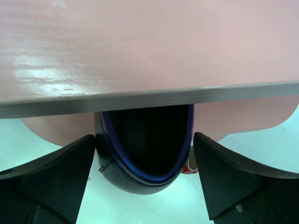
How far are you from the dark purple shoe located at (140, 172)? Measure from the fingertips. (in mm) 43 millimetres
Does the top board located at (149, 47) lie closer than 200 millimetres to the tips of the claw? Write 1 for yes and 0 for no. 1
